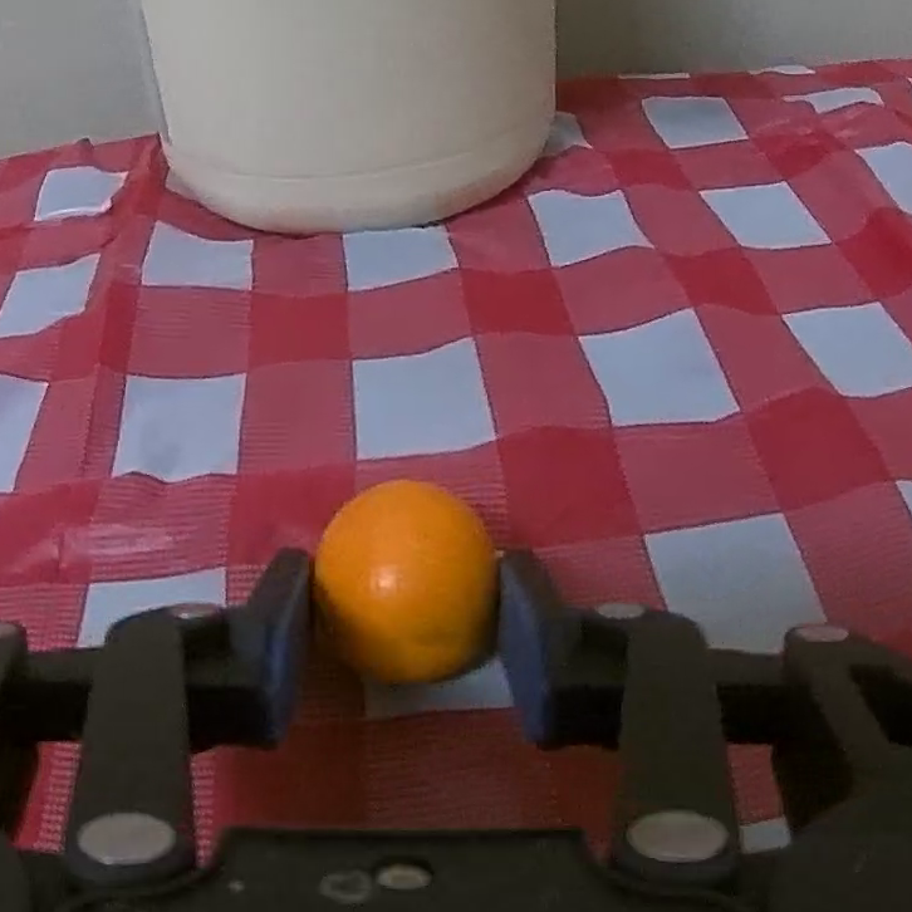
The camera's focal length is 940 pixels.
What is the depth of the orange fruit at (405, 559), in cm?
13.6
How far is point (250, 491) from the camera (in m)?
0.193
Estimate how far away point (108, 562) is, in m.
0.180
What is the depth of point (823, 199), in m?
0.264
